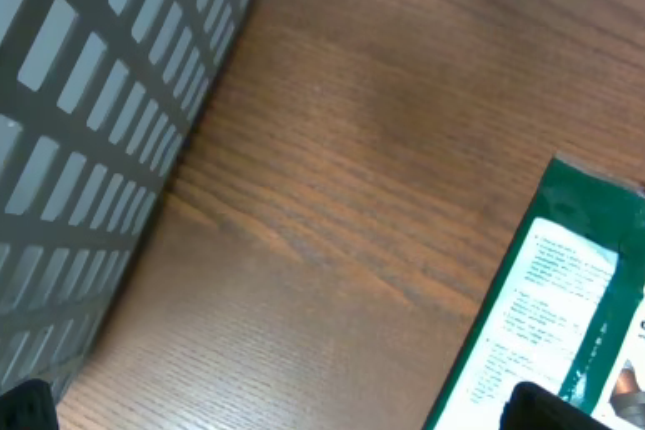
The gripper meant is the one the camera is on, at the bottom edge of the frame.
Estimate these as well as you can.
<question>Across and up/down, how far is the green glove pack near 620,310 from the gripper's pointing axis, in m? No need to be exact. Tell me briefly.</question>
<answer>Move 0.20 metres right and 0.11 metres down.</answer>
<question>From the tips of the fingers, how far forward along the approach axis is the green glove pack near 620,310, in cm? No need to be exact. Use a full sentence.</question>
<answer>To be level with the green glove pack near 620,310, the gripper must still advance 18 centimetres.</answer>
